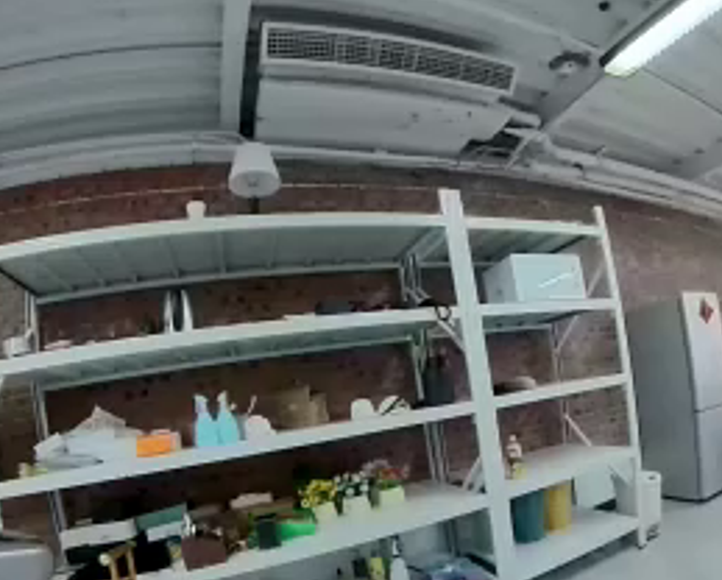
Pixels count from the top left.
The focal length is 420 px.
Query: Is the surface at [676, 469] farther from the camera than the surface at [436, 227], or is it the other way around?
Result: the surface at [676, 469]
Query: Tell me which of the surface at [277, 57] and the surface at [90, 425] sits nearer to the lens.
Result: the surface at [90, 425]
Query: how far away is the surface at [299, 472] from the camera in this shot
Result: 5.6 feet
Query: Can you tell me whether the surface at [154, 347] or the surface at [263, 90] is closer to the camera?
Result: the surface at [154, 347]
